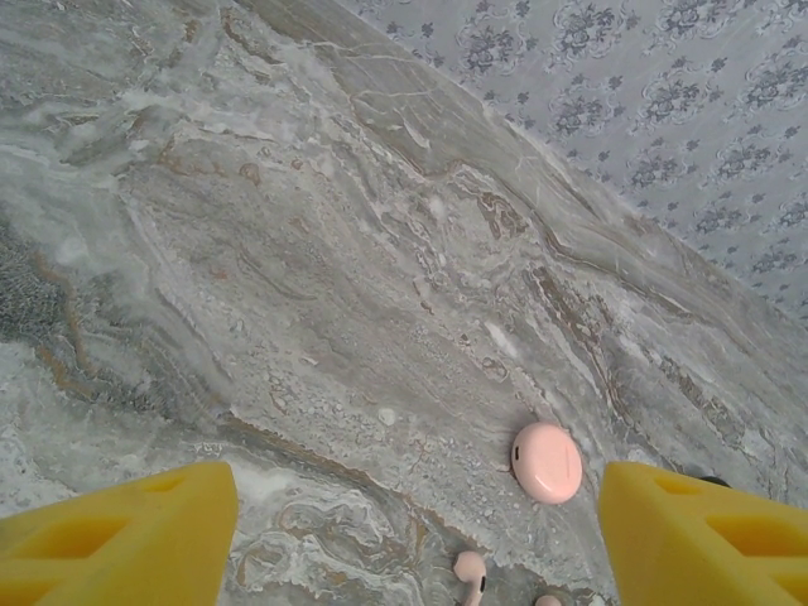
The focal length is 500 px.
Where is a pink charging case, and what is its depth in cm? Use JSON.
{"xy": [546, 457], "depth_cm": 30.5}
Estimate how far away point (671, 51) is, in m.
0.441
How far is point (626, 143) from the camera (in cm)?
52.3
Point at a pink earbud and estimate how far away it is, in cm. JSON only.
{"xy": [470, 567], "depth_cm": 25.8}
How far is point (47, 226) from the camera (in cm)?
22.9
